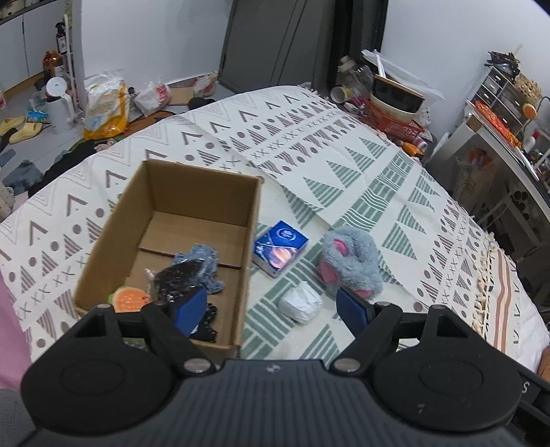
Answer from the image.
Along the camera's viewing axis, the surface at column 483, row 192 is 719 mm out.
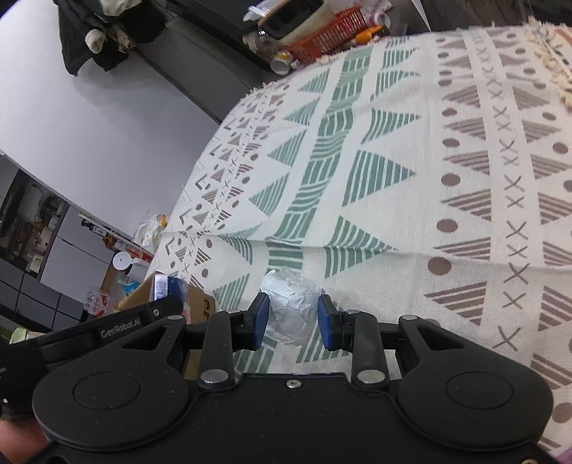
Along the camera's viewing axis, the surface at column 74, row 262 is 1857 mm out.
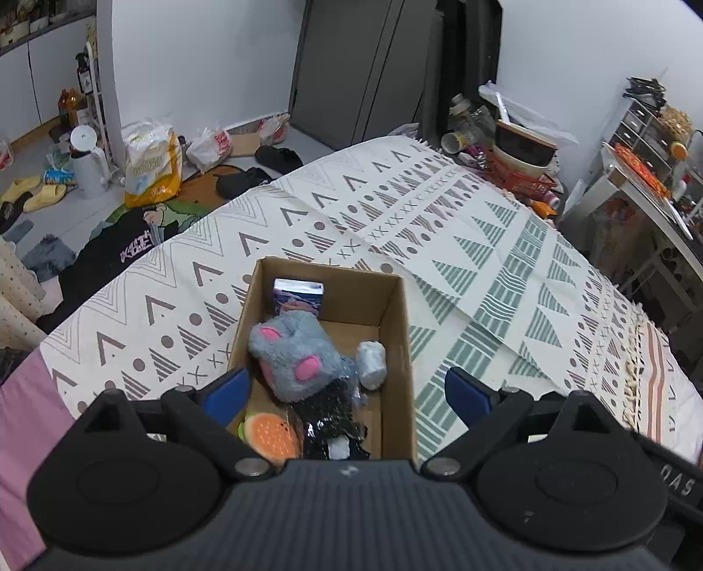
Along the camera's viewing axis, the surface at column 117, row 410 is 70 mm out.
